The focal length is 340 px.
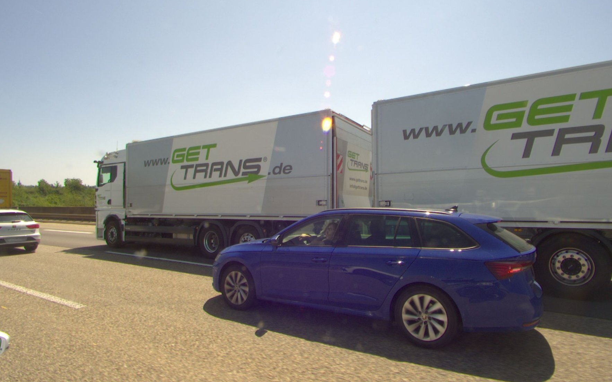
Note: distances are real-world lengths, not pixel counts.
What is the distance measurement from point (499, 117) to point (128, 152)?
11261mm

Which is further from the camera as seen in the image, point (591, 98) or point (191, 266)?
point (191, 266)

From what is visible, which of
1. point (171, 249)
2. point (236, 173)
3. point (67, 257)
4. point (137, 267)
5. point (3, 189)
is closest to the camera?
point (137, 267)

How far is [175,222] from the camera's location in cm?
1197

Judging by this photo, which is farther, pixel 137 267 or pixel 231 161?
pixel 231 161

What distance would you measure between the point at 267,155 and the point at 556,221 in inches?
245

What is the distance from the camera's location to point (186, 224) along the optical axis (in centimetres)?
1102

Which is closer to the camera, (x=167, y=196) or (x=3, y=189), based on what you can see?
(x=167, y=196)

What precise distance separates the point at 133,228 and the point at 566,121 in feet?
39.9

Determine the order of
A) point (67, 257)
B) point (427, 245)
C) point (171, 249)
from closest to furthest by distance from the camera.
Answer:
point (427, 245)
point (67, 257)
point (171, 249)

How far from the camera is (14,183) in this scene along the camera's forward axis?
24.9 meters

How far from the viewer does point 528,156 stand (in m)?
5.70

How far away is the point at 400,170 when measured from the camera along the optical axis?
22.6 ft

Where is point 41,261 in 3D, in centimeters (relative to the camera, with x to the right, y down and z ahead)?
(-719, 185, 929)

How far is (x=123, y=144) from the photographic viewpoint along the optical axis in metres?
12.0

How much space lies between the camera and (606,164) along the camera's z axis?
516 cm

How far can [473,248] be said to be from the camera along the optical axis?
342 centimetres

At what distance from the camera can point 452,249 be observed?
3555mm

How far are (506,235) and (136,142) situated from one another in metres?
11.6

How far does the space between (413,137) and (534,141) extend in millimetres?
2012

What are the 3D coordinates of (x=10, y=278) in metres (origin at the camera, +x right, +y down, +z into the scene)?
(-6.21, 1.76, 7.18)

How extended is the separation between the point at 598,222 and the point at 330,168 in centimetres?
484

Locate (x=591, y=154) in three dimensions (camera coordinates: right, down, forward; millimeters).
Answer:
(4455, -549, 5270)
